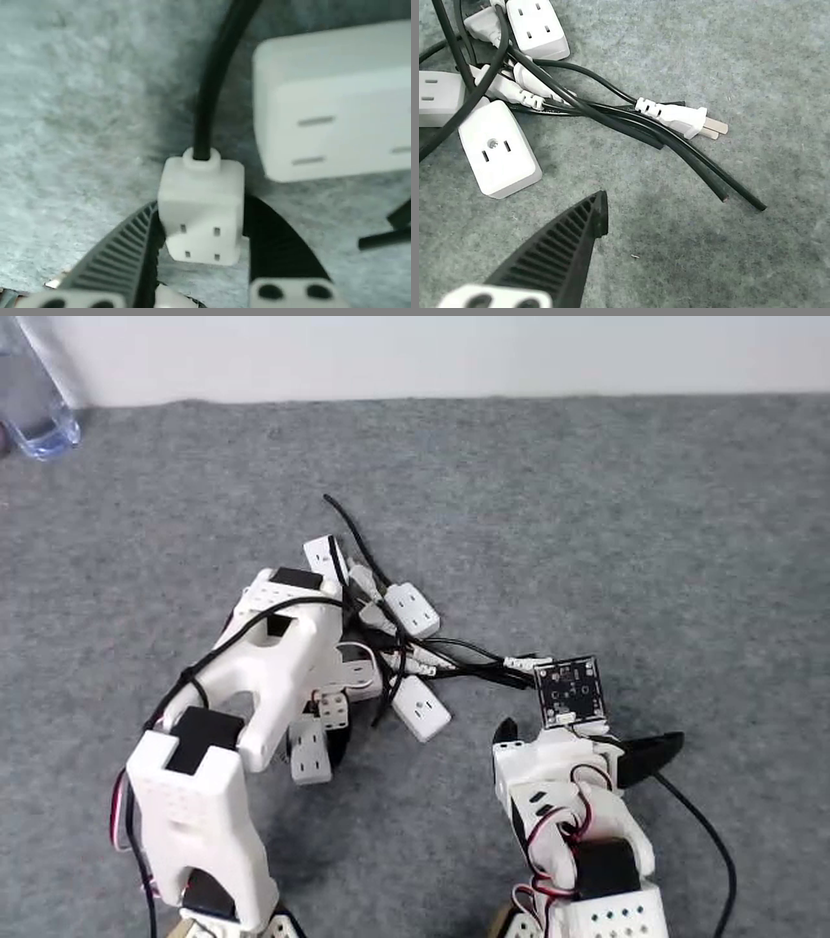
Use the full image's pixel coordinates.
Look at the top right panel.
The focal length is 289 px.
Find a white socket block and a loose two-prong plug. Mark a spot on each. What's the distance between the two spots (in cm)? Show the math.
White socket block: at (498, 150), depth ≈ 15.3 cm
Loose two-prong plug: at (683, 119), depth ≈ 16.6 cm
Gap across the image ≈ 10.1 cm
Depth gap = 16.6 - 15.3 = 1.3 cm
Straight-line distance = √(gap across the image² + depth gap²) = √(10.1² + 1.3²) = 10.2 cm
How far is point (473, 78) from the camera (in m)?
0.175
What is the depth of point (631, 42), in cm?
20.7
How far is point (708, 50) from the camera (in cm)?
20.5
